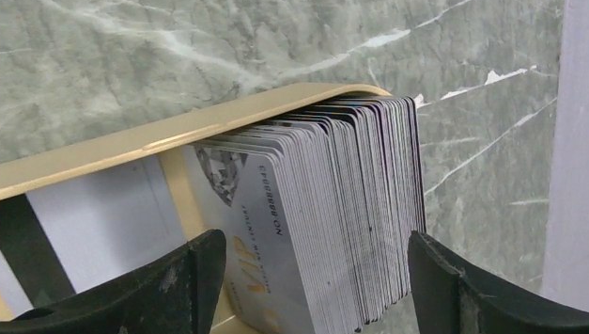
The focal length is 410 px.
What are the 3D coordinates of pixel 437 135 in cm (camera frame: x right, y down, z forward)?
(8.8, -2.0, 24.6)

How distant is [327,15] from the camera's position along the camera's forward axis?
18.9 centimetres

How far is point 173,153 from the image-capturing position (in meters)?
0.161

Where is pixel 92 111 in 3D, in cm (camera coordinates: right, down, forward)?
(-6.9, -1.9, 14.8)

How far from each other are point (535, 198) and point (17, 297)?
1.168 feet

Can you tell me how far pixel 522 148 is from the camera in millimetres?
303

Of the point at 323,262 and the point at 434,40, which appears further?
the point at 434,40

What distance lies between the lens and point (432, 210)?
25.9cm

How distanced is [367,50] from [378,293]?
118mm

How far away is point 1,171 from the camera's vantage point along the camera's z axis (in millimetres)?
121

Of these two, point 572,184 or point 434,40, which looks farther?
point 572,184

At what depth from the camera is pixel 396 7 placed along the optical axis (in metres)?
0.209

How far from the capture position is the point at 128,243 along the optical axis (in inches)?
6.24

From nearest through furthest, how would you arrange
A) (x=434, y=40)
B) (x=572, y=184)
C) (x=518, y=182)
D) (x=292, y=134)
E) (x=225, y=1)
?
(x=292, y=134) < (x=225, y=1) < (x=434, y=40) < (x=518, y=182) < (x=572, y=184)

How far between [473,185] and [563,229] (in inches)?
5.76

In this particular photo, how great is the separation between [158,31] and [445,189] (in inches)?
7.64

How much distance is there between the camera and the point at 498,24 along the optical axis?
0.256 m

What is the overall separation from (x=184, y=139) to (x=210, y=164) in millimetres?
29

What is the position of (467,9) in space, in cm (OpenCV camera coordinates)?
(10.3, -9.3, 23.8)

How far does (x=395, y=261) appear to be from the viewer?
15.8 cm

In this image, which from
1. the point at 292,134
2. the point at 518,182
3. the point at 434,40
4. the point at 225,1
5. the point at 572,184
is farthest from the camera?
the point at 572,184

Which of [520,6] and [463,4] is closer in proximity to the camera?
[463,4]

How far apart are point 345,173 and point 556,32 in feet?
0.864
